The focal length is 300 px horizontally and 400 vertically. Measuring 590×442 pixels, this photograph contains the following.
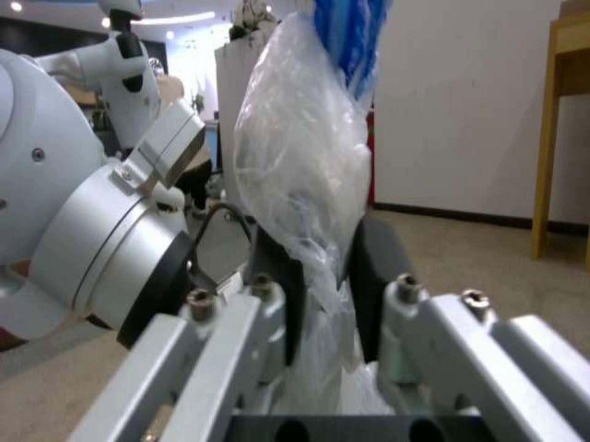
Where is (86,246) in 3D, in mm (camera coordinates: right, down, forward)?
(-121, 11, 171)

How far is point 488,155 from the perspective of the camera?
1.84 meters

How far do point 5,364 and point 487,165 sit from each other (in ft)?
7.87

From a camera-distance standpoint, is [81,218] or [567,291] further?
[567,291]

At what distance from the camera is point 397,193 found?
2.29 metres

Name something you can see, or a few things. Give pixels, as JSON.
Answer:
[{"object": "bag", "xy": [302, 154]}]

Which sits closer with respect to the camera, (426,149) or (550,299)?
(550,299)

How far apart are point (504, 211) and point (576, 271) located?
0.62m

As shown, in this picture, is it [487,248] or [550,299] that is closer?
[550,299]

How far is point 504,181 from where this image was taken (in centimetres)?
179.7

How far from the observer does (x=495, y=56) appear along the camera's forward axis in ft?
5.74

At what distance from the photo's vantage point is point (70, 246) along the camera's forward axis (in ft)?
0.55

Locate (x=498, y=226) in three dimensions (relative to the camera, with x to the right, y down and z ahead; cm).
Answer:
(124.9, 2.4, 184.9)

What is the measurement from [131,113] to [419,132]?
1.78m

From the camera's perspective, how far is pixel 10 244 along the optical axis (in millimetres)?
161

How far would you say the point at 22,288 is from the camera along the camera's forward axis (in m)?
0.17

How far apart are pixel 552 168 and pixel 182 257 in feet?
6.53

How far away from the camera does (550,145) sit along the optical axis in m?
1.38
